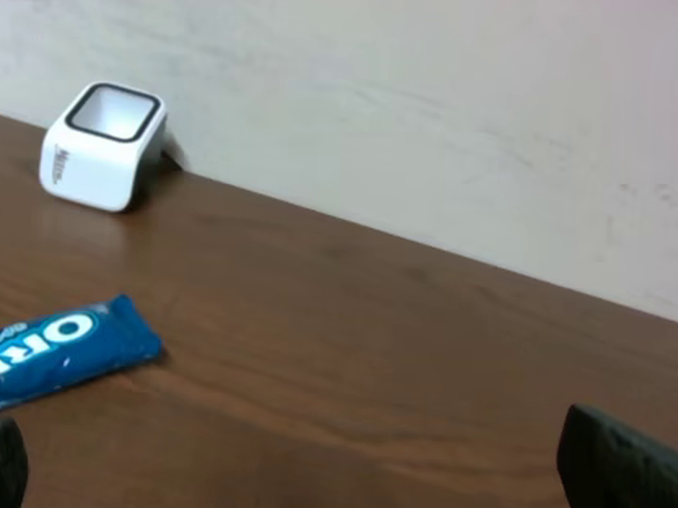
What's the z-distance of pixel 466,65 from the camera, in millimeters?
544
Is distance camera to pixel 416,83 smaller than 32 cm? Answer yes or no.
No
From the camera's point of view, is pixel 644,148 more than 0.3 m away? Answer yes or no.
Yes
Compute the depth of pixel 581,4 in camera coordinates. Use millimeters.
516
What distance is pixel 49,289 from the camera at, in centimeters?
36.2
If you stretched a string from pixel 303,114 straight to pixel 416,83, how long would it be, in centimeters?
12.1
